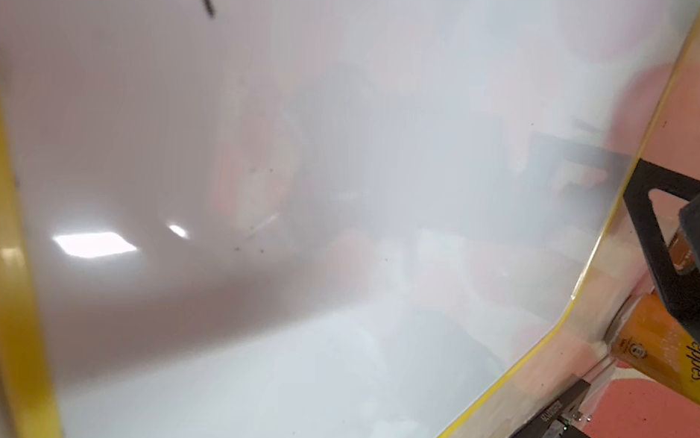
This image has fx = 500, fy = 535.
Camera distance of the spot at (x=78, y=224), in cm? about 6.7 centimeters
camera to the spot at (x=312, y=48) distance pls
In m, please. about 0.084 meters
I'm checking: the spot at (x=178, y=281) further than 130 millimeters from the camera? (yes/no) no
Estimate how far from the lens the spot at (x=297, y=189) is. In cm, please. about 9.7 centimeters
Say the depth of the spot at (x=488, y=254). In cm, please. about 18.6 centimeters
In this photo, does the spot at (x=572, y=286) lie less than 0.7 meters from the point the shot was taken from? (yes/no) yes
